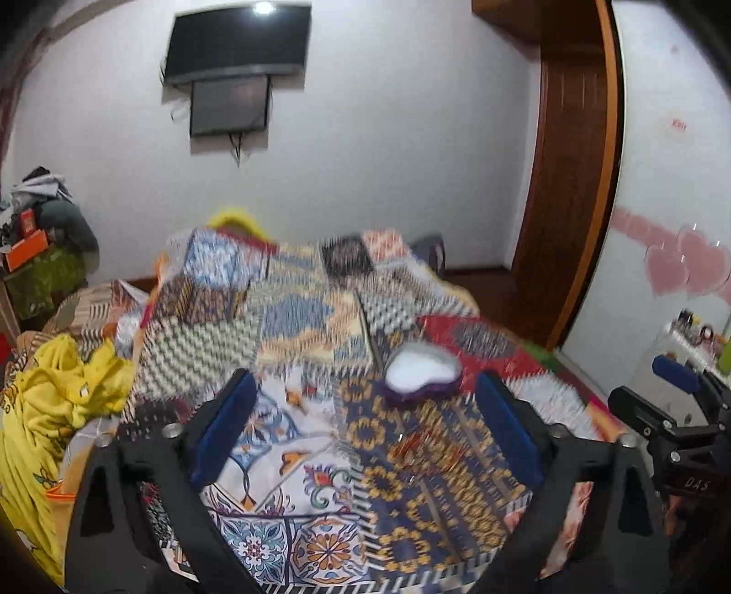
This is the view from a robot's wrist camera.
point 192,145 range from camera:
106 cm
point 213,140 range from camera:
109 cm
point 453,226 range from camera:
184 cm
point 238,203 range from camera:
130 cm
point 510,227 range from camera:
203 cm
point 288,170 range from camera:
131 cm
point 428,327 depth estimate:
45 cm
